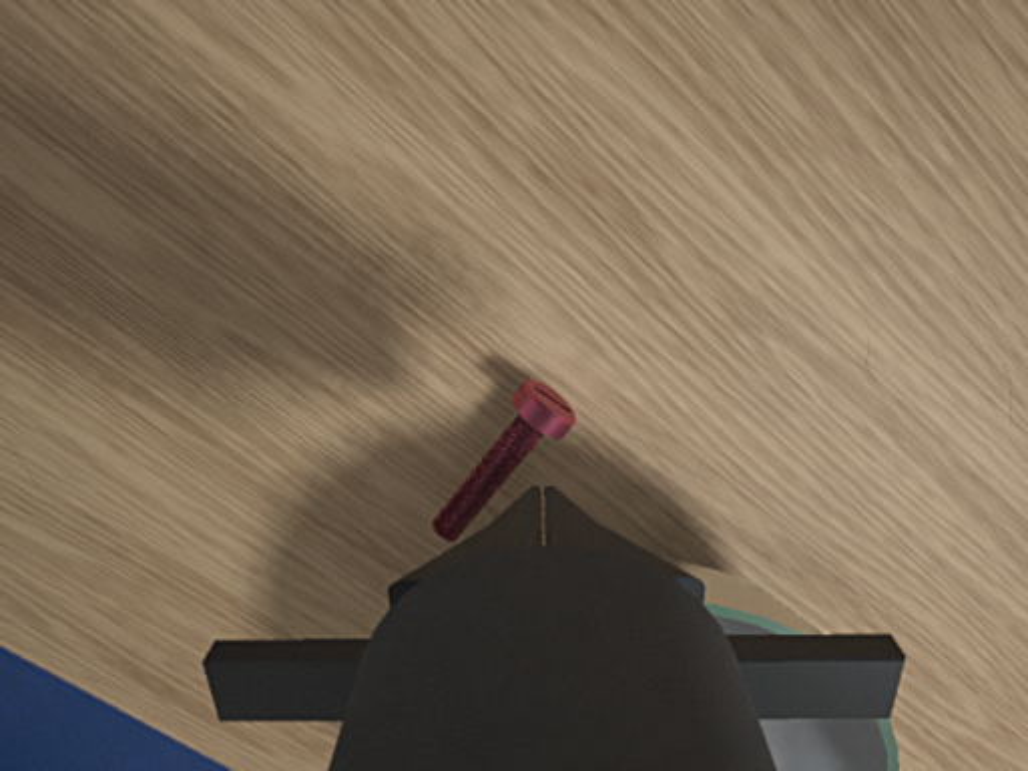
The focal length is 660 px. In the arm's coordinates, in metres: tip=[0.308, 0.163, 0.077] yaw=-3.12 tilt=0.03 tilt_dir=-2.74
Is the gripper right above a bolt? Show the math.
Bolt: pixel (510, 448)
Where the gripper would land: (537, 428)
Gap right in the image ≈ -0.008 m
Gap up in the image ≈ 0.000 m
Image right, in the arm's axes = (cos(yaw), sin(yaw)) = (cos(-3.12), sin(-3.12)) = (-1.000, -0.022)
Image up, in the arm's axes = (-sin(yaw), cos(yaw)) = (0.022, -1.000)
Move = gap right × image right + gap up × image up = -0.008 × (-1.000, -0.022) + 0.000 × (0.022, -1.000) = (0.008, 0.000) m
Goal = tip + move = (0.308, 0.163) + (0.008, 0.000) = (0.316, 0.163) m
Distance to move = √(0.008² + 0.000²) = 0.008 m
Lined up (within 0.02 m)? 0.008 < 0.02, so yes
